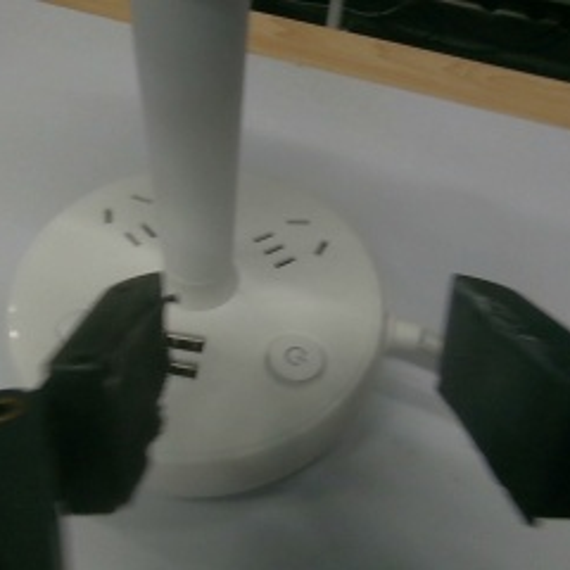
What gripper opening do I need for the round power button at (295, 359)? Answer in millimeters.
roughly 16 mm
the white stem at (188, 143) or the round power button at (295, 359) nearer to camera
the white stem
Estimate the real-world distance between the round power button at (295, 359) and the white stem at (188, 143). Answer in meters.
roughly 0.067 m
